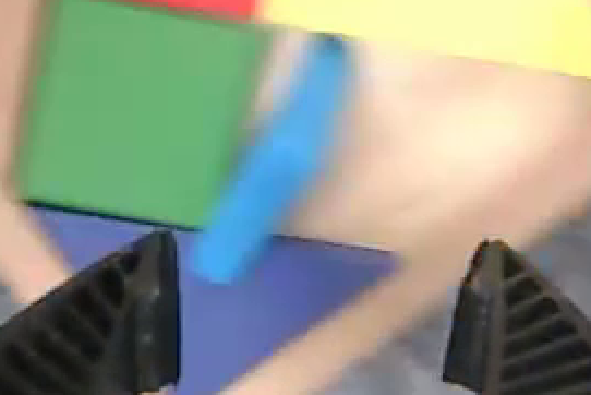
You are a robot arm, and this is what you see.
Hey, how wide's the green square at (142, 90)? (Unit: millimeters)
36

